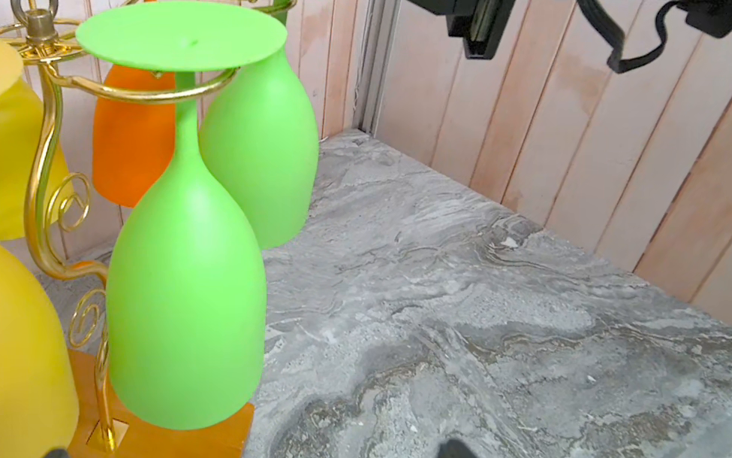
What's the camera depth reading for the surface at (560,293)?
around 0.645 m

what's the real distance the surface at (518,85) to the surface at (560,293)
around 0.276 m

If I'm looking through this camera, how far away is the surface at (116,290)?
around 0.191 m

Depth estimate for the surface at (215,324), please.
around 0.193 m

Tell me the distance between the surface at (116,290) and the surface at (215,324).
around 0.043 m

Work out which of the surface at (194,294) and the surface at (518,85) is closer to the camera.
the surface at (194,294)

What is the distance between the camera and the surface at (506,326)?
around 0.586 m

